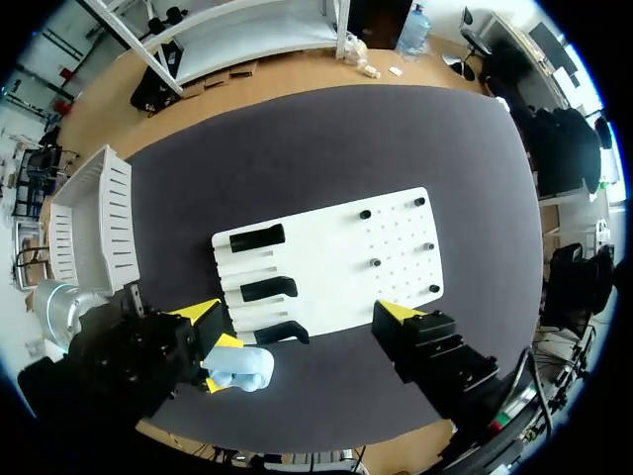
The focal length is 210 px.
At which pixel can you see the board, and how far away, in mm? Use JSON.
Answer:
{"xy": [337, 246], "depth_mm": 251}

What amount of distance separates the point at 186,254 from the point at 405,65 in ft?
5.453

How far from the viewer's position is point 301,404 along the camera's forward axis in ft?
0.825

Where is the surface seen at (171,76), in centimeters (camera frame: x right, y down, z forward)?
(-85.8, -99.9, 86.3)

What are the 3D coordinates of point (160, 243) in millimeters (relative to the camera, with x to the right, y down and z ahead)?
(-223, 20, 270)

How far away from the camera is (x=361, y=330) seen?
25.2 centimetres

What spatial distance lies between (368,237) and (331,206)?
0.059 m

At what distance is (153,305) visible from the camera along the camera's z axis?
0.265 meters

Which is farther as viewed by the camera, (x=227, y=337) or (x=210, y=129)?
(x=210, y=129)

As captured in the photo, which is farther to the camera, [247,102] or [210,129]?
[247,102]

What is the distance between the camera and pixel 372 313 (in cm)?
24.6

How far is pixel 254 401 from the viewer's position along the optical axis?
0.254 m

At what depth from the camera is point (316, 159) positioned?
26.5 cm

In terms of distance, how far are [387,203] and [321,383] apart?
27.4 centimetres

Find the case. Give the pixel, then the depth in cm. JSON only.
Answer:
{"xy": [242, 367], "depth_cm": 10.8}

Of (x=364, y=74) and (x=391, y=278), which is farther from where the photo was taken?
(x=364, y=74)

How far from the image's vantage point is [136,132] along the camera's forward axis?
107.5 centimetres

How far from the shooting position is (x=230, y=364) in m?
0.109

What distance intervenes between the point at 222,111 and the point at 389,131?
1.146 m
